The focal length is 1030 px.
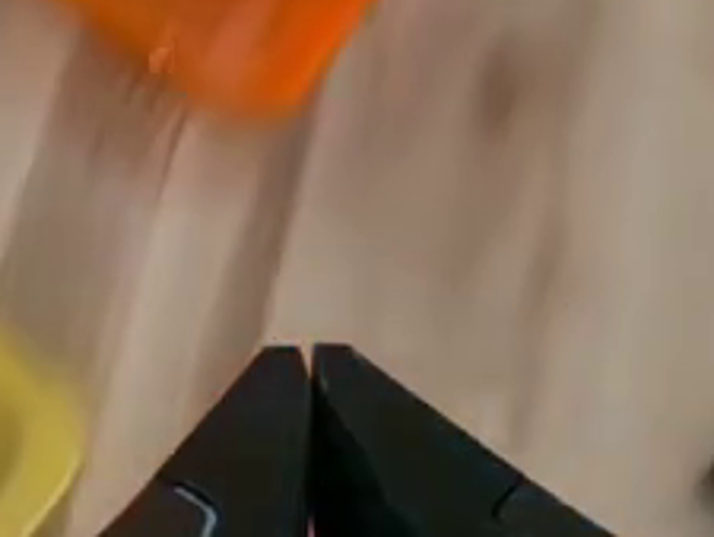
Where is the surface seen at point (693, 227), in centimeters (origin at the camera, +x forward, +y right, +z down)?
(41.7, 12.9, -1.7)

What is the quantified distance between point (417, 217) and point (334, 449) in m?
0.293

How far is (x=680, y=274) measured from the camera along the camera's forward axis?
41.2 cm

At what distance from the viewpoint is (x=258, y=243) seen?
1.159 ft

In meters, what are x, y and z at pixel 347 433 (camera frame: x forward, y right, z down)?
(0.085, -0.001, 0.013)

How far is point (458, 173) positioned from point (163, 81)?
4.51 inches

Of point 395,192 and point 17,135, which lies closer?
point 17,135

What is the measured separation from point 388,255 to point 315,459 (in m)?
0.284

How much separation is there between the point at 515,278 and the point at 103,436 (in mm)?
161

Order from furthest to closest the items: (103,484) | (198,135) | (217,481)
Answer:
(198,135), (103,484), (217,481)

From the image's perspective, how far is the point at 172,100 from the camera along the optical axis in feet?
1.134

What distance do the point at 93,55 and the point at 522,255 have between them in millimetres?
171

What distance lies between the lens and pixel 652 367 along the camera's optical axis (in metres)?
0.402

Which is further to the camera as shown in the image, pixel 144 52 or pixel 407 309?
pixel 407 309

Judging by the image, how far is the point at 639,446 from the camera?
0.394 m

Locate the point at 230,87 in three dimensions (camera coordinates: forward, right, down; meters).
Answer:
(0.335, -0.043, -0.060)

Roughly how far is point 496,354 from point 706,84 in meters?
0.147

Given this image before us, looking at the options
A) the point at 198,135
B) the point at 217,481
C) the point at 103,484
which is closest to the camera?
the point at 217,481

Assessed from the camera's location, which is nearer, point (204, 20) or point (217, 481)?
point (217, 481)

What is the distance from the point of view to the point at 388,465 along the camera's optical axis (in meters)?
0.079

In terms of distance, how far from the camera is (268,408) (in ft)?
0.288

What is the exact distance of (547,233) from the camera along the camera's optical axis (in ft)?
1.296

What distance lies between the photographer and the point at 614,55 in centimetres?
41.7
